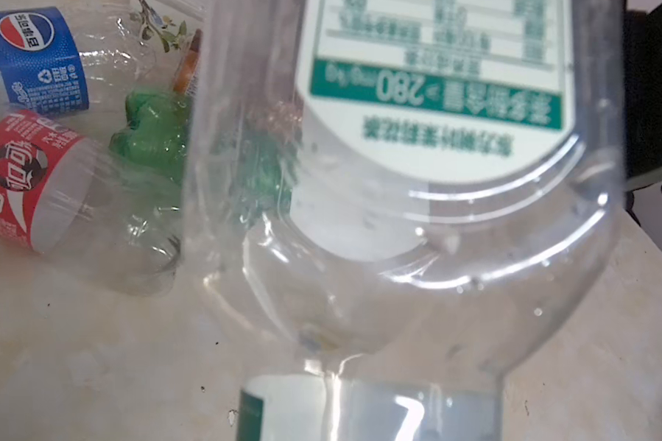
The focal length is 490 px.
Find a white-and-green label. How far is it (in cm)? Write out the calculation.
Pixel: (434, 73)
Edges: (306, 3), (568, 3)
Size in the image = 568 − 306 = 262 px
True size ≈ 3.7 cm
Distance = focal length × true size ÷ size in the image = 490 × 3.7 ÷ 262 = 6.9 cm
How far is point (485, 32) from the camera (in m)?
0.07
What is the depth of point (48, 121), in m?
0.25
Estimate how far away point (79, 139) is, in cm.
25.0
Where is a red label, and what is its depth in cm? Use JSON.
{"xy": [26, 144], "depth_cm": 23.3}
